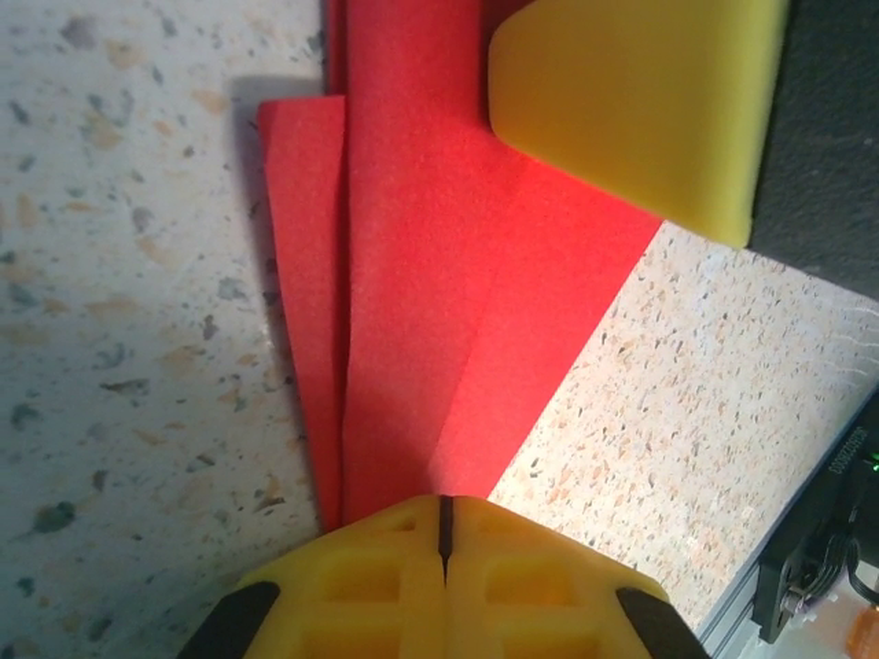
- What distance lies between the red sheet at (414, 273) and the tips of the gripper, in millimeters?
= 45
